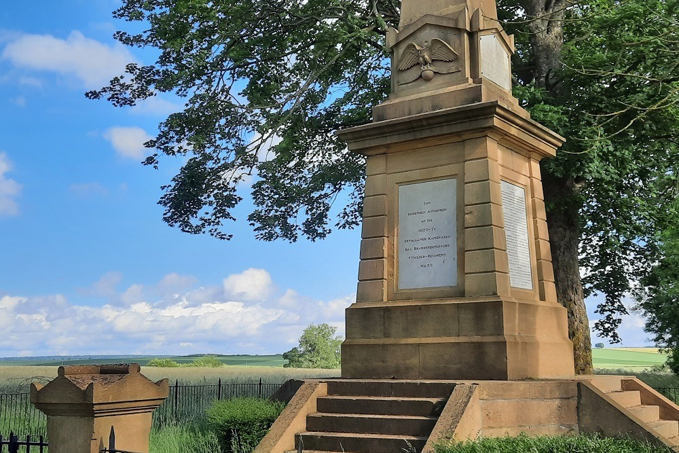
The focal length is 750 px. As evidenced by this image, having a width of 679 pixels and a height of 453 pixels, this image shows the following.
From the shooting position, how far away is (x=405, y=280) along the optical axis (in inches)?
512

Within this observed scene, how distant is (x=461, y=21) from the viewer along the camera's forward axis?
44.1 ft

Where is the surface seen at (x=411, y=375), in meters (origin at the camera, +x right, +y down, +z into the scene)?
(1.17, 2.44, 12.25)

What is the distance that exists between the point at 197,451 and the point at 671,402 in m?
8.57

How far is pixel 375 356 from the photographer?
12688mm

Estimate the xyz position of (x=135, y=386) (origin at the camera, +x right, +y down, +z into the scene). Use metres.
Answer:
(-1.83, 1.43, 6.72)

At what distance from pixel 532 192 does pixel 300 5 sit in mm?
11378

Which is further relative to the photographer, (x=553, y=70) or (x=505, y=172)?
(x=553, y=70)

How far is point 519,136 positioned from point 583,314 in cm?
962

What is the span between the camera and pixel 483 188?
12414 mm

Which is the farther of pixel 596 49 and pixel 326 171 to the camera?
pixel 326 171

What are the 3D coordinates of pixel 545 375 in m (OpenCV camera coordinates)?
(3.46, 2.49, 12.59)

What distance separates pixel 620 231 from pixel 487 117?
12.1 m

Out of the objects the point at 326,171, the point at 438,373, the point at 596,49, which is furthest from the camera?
the point at 326,171

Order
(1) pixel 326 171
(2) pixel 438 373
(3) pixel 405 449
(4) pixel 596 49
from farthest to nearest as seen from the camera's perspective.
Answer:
(1) pixel 326 171 → (4) pixel 596 49 → (2) pixel 438 373 → (3) pixel 405 449

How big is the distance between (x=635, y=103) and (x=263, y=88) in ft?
34.8

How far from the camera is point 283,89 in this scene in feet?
76.2

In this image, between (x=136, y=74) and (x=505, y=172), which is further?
(x=136, y=74)

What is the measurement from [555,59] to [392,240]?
11.4 m

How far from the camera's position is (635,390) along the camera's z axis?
1352 cm

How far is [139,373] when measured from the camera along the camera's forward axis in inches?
283

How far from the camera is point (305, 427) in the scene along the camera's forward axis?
11680mm

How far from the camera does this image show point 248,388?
24922 millimetres
